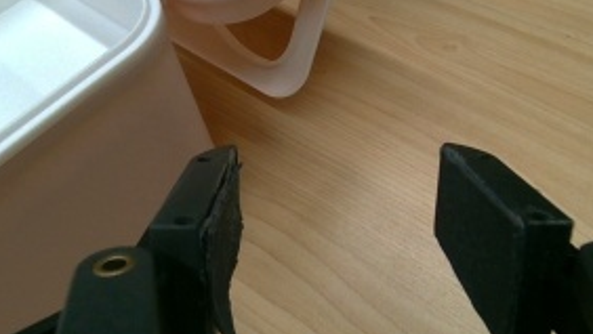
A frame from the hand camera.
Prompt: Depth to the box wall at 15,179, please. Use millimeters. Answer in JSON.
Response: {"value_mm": 134}

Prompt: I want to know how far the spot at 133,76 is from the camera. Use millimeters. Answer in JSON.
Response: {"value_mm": 147}

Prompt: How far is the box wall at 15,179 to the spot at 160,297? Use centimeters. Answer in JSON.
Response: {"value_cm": 9.3}

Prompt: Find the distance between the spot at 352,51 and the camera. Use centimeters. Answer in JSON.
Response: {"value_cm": 31.2}

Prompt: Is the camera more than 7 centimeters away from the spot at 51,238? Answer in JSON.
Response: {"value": true}

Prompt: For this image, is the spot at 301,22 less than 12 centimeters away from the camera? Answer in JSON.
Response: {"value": false}

